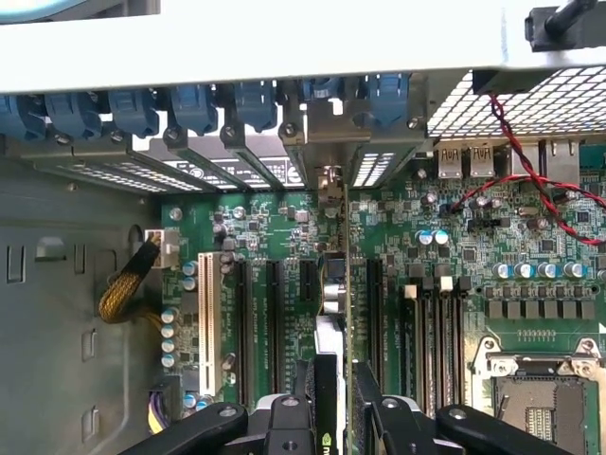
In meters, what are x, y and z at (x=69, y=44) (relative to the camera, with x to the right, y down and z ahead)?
(-0.055, -0.044, 0.087)

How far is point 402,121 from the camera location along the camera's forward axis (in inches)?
4.83

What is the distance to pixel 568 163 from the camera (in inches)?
7.61

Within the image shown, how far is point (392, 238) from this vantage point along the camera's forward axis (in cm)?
23.0

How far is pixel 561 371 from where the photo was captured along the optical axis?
0.712 feet

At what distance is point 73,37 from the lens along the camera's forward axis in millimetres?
87

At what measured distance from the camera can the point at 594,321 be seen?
218 millimetres

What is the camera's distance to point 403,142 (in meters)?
0.124

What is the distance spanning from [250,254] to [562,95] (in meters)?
0.176

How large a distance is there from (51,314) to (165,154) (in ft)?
0.280

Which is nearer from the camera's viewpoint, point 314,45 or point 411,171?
point 314,45

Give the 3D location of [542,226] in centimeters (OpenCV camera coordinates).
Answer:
(13.7, -0.3, 21.1)

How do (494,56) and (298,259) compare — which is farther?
(298,259)

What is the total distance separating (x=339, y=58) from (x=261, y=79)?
0.018m

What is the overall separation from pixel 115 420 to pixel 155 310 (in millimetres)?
64

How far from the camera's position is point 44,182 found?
154 millimetres

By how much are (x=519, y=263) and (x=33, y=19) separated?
13.50 inches

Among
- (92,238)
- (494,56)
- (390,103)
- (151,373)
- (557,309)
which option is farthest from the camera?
(151,373)

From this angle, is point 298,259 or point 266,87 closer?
point 266,87

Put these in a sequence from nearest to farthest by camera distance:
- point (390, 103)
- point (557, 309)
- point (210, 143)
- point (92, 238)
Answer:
point (390, 103)
point (210, 143)
point (92, 238)
point (557, 309)

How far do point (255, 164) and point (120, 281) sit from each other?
0.274 feet

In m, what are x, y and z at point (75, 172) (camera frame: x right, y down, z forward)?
(-0.096, -0.025, 0.156)

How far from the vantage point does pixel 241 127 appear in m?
0.127
